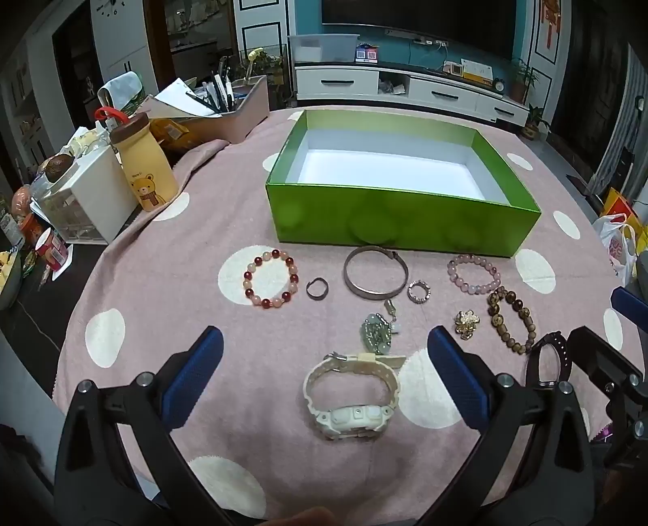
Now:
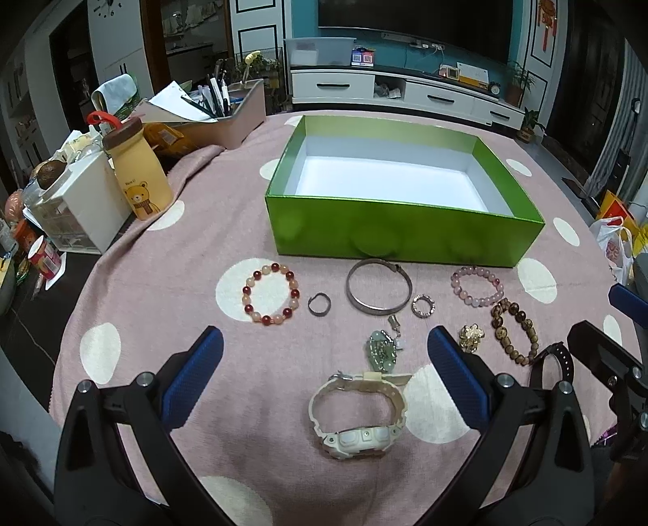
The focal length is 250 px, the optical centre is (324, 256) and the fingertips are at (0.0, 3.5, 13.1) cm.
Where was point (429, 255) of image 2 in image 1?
[426, 243]
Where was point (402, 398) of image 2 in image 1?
[396, 380]
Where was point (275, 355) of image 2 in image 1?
[273, 336]
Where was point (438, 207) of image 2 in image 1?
[436, 195]
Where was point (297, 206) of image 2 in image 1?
[297, 195]
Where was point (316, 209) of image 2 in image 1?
[316, 198]
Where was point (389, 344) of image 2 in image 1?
[384, 327]
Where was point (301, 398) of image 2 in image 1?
[297, 378]
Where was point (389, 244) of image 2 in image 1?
[387, 232]
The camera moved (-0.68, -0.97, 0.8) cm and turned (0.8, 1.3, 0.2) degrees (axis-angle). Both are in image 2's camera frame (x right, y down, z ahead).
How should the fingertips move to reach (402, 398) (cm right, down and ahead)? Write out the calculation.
In image 1: (396, 380)
Lens distortion: too large to triangulate
Depth by eye ≈ 14.5 cm
Right of the camera ≈ 5.4 cm
Down from the camera ≈ 9.8 cm
Offset = (right, down, depth) - fingertips = (5.4, 9.8, 14.5) - (0.0, 3.5, 13.1) = (5.4, 6.3, 1.4) cm
Between the fingers? no
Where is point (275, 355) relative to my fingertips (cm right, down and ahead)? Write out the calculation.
In image 1: (273, 336)
Lens distortion: too large to triangulate
Depth by eye ≈ 18.5 cm
Right of the camera ≈ -3.9 cm
Down from the camera ≈ 7.8 cm
Offset = (right, down, depth) - fingertips = (-3.9, 7.8, 18.5) - (0.0, 3.5, 13.1) = (-3.9, 4.3, 5.4) cm
Between the fingers? no
